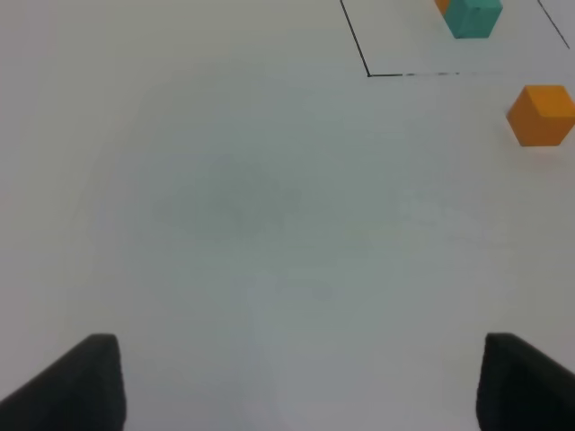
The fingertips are 23.2 centimetres off the table.
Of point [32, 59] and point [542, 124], point [542, 124] is higher.
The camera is 35.1 centimetres above the table.
